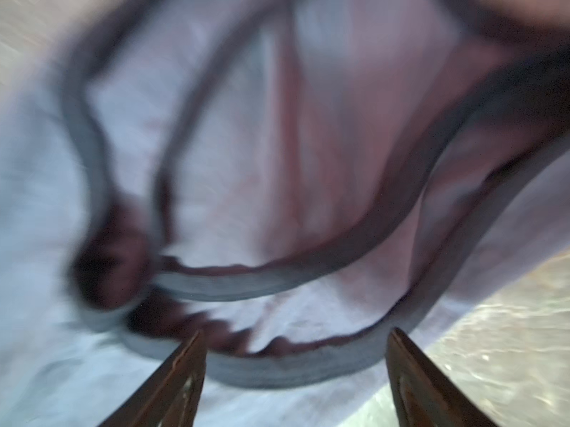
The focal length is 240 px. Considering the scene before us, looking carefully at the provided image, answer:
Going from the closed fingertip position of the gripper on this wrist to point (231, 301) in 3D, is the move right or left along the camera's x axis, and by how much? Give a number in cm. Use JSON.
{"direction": "left", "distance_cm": 3.1}

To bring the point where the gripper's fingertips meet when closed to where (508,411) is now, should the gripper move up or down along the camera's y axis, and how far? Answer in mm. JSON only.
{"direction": "down", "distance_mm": 46}

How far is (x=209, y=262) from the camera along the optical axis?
133mm

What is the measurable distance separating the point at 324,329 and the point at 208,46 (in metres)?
0.15

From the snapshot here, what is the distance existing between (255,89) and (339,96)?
41 mm

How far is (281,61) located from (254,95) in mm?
20

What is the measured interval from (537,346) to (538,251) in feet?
0.15

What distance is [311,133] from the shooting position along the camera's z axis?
0.12 metres

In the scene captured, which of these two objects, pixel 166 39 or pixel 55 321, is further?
pixel 55 321

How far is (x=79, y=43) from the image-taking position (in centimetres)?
13.2

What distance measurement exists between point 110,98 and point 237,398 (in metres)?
0.17

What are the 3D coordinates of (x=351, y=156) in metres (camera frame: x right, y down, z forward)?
(0.033, -0.026, 0.117)

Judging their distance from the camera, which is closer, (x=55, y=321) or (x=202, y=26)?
(x=202, y=26)

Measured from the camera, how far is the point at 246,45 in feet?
0.39

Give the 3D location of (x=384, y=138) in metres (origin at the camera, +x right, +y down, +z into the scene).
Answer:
(0.049, -0.034, 0.114)

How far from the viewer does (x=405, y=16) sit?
10.6 centimetres

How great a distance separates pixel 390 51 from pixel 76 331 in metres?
0.22

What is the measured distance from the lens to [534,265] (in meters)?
0.11

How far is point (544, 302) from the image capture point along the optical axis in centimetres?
11.1

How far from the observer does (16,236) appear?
0.476ft

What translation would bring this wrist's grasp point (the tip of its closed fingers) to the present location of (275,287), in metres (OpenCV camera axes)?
(-0.007, -0.011, 0.034)

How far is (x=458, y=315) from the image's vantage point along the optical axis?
0.382 feet

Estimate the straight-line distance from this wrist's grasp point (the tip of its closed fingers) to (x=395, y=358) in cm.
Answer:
3.9

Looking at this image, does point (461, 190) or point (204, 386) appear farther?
point (204, 386)

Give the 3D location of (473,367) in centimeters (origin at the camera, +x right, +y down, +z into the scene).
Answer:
(9.6, 7.3, 12.0)
